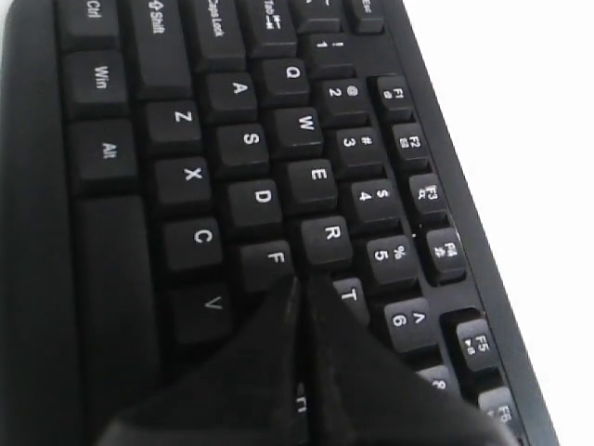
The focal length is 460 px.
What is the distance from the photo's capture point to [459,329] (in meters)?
0.137

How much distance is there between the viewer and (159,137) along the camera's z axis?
0.135 meters

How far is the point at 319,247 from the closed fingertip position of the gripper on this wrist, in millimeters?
26

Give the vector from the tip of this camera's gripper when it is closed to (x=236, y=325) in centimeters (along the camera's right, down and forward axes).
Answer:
(-1.8, -0.1, 0.2)

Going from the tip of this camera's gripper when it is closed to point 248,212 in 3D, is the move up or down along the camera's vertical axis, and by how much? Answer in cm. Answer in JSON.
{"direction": "up", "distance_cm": 3.1}

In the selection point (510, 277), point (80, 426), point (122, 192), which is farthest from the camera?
point (510, 277)

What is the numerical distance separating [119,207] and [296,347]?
64 mm

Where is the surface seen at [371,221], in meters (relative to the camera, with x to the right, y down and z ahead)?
(0.023, 0.005, 0.143)

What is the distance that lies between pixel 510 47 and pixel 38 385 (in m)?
0.230

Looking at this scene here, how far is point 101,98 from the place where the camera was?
0.136 metres

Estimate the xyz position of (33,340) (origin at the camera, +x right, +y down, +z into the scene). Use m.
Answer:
(-0.064, 0.033, 0.113)

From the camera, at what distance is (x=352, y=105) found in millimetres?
156

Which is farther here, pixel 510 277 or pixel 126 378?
pixel 510 277

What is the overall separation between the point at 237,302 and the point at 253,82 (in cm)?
7.3

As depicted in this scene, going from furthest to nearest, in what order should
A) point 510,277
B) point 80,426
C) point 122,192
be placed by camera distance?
1. point 510,277
2. point 122,192
3. point 80,426

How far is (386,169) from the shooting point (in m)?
0.155

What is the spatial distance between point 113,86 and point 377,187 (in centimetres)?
8.6

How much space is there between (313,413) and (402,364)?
0.025m

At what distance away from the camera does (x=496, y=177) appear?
0.192 meters

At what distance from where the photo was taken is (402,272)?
13.9cm

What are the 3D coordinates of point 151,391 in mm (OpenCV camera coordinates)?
(-35, 46, 112)

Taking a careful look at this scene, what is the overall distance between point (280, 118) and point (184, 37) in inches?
1.66

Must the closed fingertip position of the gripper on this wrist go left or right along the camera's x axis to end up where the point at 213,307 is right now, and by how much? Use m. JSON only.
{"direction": "left", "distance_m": 0.024}

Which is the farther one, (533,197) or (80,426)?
(533,197)

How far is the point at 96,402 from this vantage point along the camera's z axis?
0.109 metres

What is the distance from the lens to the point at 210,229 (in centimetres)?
12.9

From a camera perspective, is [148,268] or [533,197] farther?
[533,197]
